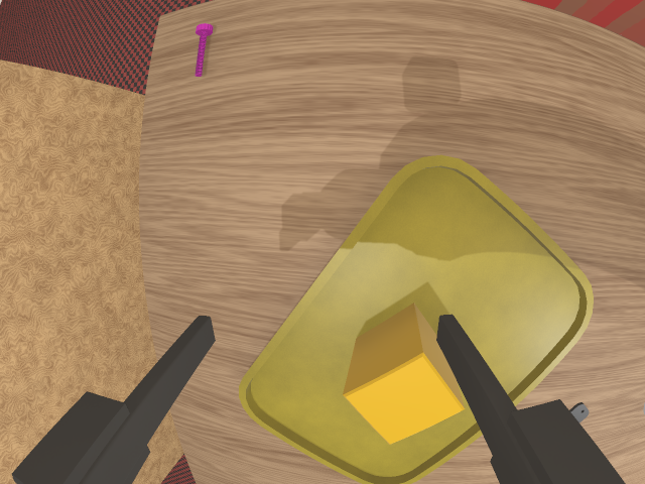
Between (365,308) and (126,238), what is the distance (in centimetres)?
51.9

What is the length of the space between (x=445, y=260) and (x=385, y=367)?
3.46 inches

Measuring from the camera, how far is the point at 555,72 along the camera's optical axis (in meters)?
0.16

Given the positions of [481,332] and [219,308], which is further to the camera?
[219,308]

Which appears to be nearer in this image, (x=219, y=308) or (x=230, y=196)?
(x=230, y=196)

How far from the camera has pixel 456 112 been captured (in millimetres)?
184

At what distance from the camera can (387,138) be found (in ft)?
0.65

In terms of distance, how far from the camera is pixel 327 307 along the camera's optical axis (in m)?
0.22

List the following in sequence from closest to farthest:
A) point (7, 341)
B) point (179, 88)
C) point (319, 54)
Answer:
point (319, 54) < point (179, 88) < point (7, 341)

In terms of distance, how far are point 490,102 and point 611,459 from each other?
442mm

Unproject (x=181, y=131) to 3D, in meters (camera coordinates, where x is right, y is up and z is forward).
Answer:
(-0.117, 0.090, 0.228)

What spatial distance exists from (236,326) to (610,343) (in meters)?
0.34

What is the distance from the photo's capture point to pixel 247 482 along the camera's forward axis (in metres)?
0.29

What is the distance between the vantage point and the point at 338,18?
0.614 ft

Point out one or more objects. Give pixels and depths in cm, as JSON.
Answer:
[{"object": "bolt", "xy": [205, 33], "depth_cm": 20.1}, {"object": "block", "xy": [401, 377], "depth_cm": 14.5}, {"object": "tray", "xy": [437, 271], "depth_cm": 20.3}]

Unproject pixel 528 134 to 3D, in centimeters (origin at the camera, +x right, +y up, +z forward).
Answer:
(14.3, 7.6, 17.4)

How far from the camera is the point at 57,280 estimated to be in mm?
366

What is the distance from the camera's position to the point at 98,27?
1143 millimetres
